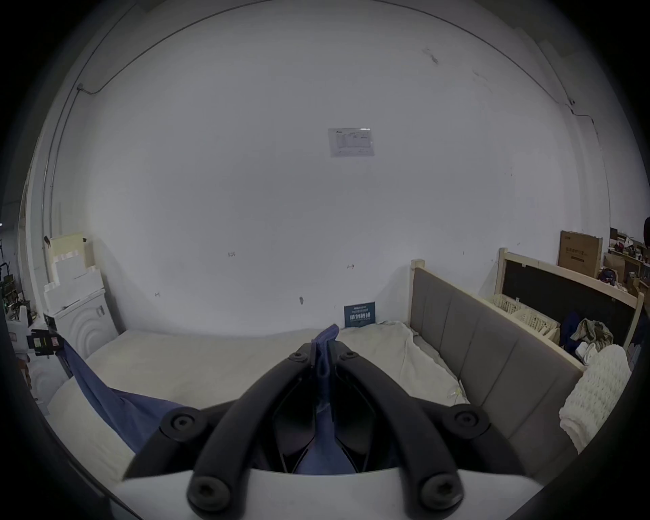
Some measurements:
How far apart are point (x=202, y=238) and point (x=479, y=194) in real space, point to point in millimetres? A rough figure will do. Answer: Around 1690 millimeters
Tell me how far into the scene point (x=202, y=238) sits, measured from the camera. (Unit: millimetres) A rough figure will do. Answer: Around 900 millimeters
Please tell me the depth of point (x=362, y=278) as seen from the camera. (Unit: millimetres) A rough figure will do. Answer: Around 998 millimeters
how far is point (x=173, y=312) from point (x=237, y=172) in real life
(Unit: millimetres) A rough figure will do. Answer: Around 959 millimeters
Report the depth value at point (x=446, y=349). (Unit: millimetres) A rough figure will do. Answer: Around 582 millimeters
How far is it from point (x=446, y=349) over to point (x=362, y=278) in millimetres? A rough figure will do. Answer: Around 546 millimeters
